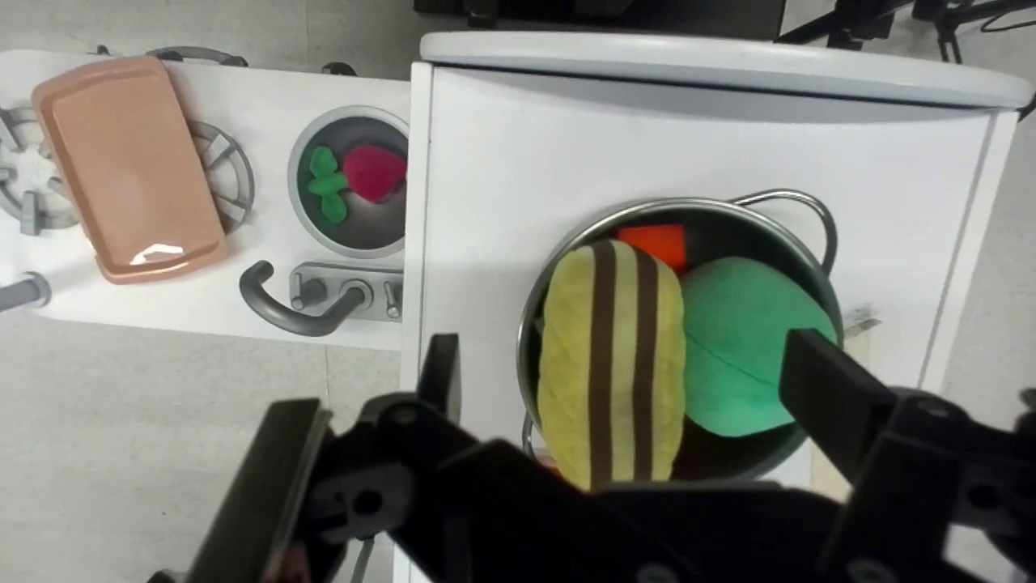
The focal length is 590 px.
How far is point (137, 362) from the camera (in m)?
1.243
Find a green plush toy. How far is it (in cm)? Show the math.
Position in the image: (746, 347)
Edges: (758, 262), (763, 431)
Size in the image = √((763 - 758)² + (431 - 262)²) = 169 px
Actual size ≈ 6.1 cm
Depth = focal length × actual size / size in the image = 590 × 6.1 / 169 = 21.3 cm
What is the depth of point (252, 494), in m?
0.091
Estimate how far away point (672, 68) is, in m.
0.230
